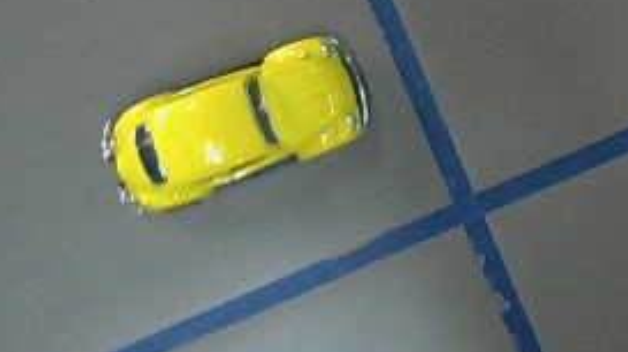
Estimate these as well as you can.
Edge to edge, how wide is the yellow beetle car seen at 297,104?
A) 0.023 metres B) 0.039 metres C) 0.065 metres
B
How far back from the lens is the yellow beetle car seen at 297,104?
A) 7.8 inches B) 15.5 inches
B
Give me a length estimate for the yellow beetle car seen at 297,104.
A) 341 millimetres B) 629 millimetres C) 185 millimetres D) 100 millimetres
D
